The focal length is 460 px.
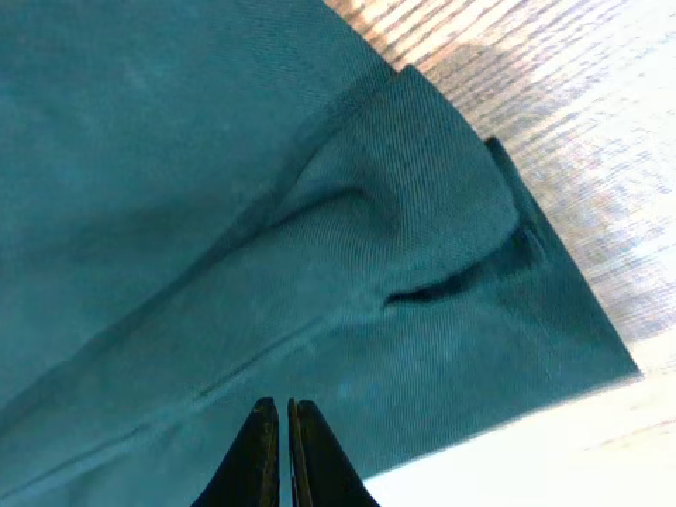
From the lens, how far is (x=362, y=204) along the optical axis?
13.6cm

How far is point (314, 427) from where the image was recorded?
77 mm

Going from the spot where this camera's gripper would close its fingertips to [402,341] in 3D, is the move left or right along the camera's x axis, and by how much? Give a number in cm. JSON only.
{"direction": "right", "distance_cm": 3.0}

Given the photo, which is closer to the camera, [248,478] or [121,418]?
[248,478]

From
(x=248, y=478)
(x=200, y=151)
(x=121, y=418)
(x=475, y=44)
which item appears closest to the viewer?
(x=248, y=478)

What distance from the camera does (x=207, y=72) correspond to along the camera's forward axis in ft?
0.435

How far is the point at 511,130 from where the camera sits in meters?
0.127

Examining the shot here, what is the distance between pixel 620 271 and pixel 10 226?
0.206m

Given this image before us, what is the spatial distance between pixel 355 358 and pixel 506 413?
50 mm

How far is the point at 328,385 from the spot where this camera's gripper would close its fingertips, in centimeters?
6.6

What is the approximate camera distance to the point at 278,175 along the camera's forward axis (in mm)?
141

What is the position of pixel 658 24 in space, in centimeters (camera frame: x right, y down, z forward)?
(7.5, -5.4, 11.5)

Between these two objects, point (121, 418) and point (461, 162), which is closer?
point (461, 162)

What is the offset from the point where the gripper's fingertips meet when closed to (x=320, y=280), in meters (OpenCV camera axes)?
(0.004, -0.026, 0.047)

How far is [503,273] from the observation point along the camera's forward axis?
13.6 cm

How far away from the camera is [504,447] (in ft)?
0.521

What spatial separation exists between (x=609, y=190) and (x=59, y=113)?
16.8 cm

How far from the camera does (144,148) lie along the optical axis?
14.4cm

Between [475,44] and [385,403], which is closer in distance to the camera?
[475,44]

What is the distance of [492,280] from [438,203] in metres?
0.030

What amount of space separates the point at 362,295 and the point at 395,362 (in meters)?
0.028

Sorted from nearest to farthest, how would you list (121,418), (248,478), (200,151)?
(248,478)
(200,151)
(121,418)

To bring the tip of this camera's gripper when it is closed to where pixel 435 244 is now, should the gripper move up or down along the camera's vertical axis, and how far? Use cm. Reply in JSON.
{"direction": "up", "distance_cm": 3.7}

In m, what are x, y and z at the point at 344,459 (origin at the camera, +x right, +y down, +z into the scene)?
(0.001, 0.030, 0.067)

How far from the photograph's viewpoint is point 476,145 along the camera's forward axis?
4.84 inches

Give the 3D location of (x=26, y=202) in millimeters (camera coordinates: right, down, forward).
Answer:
(-115, -19, 157)

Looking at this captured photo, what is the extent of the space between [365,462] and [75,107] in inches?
6.22
